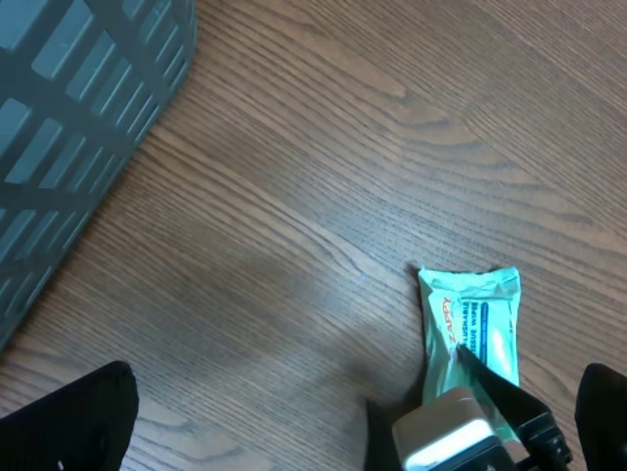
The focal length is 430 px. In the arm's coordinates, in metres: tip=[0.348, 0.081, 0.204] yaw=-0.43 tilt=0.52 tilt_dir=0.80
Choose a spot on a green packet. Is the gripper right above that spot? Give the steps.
Green packet: pixel (470, 300)
Spot straight below the gripper: (294, 294)
Offset right in the picture ≈ 0.124 m
Offset up in the picture ≈ -0.004 m
Picture right, in the arm's axes = (cos(yaw), sin(yaw)) = (cos(-0.43), sin(-0.43)) = (0.909, -0.417)
Picture up, in the arm's axes = (-sin(yaw), cos(yaw)) = (0.417, 0.909)
Move = offset right × picture right + offset up × picture up = 0.124 × (0.909, -0.417) + (-0.004) × (0.417, 0.909) = (0.111, -0.055) m
Target = tip + move = (0.348, 0.081) + (0.111, -0.055) = (0.459, 0.026) m
Length of the move = √(0.111² + (-0.055)²) = 0.124 m
Lined up (within 0.02 m)? 0.124 ≥ 0.02, so no
